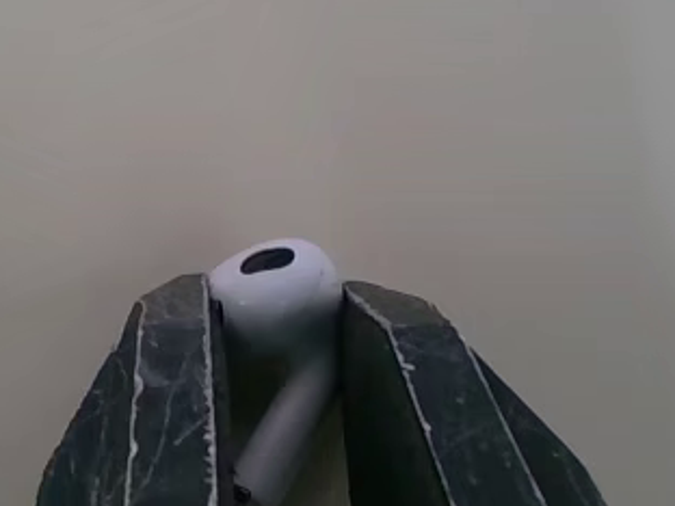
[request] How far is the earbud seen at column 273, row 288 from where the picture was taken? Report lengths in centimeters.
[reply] It's about 9.1 centimeters away.
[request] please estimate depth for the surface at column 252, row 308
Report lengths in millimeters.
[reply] Close to 90 millimeters.
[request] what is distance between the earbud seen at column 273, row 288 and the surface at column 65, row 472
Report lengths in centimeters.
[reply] Somewhere around 3.3 centimeters.
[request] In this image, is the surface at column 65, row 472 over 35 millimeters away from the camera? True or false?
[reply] True
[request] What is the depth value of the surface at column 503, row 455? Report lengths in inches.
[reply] Depth: 2.7 inches.
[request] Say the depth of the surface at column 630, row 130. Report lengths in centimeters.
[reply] It's roughly 11.7 centimeters from the lens.
